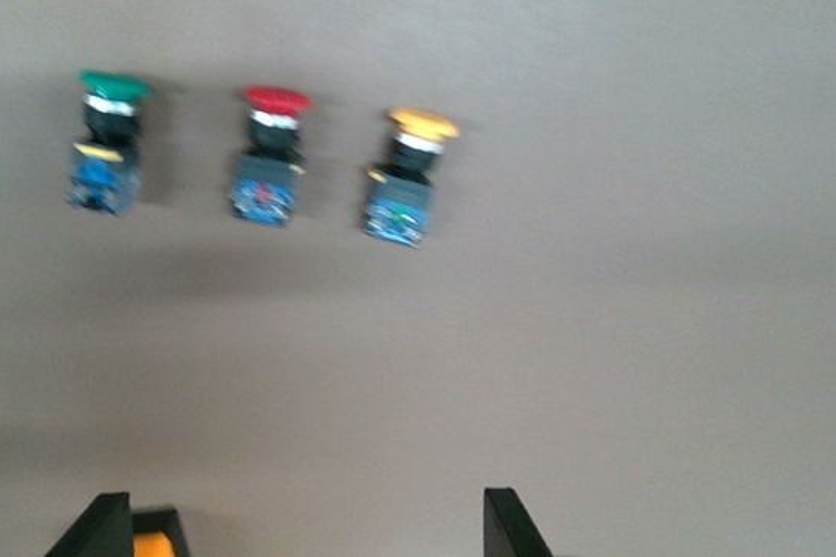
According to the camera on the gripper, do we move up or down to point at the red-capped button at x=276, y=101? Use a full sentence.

Judging by the wrist camera, the tool tip reaches alignment with the red-capped button at x=276, y=101 by moving up.

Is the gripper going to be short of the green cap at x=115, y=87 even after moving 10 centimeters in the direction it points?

Yes

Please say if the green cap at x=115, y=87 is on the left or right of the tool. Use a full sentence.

To bring the tool in line with the green cap at x=115, y=87, nudge it left.

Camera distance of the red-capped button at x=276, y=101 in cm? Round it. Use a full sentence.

Relative to the camera, the red-capped button at x=276, y=101 sits at a depth of 34 centimeters.

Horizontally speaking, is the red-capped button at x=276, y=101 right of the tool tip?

No

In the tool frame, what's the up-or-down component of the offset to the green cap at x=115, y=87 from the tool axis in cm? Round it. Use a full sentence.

The gripper's vertical error to the green cap at x=115, y=87, expressed in its own frame, is 15 centimeters up.

